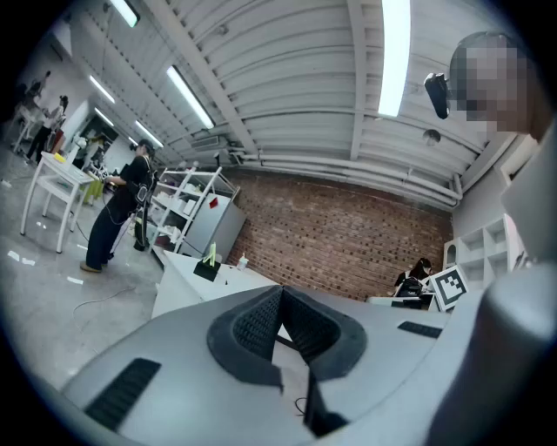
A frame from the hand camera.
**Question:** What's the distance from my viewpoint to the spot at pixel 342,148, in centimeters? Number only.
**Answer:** 187.5

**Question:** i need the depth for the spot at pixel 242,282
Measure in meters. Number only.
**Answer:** 1.039

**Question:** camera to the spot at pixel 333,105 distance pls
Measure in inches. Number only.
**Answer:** 51.4

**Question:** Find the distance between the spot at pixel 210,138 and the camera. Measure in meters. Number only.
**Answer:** 2.393

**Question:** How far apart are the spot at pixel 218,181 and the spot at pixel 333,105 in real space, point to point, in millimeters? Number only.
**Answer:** 2215

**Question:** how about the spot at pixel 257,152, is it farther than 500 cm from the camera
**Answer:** no

